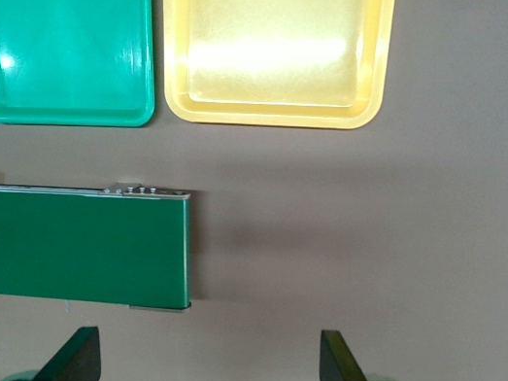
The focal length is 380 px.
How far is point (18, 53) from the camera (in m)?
0.507
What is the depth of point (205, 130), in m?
0.506
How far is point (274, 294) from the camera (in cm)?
55.6
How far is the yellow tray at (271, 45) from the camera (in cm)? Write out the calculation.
Physical size ≈ 26.6 cm
Edge pixels: (165, 48), (388, 48)
Apparent size = 388 - 165 = 223 px
Depth = focal length · physical size / apparent size = 380 · 26.6 / 223 = 45.3 cm
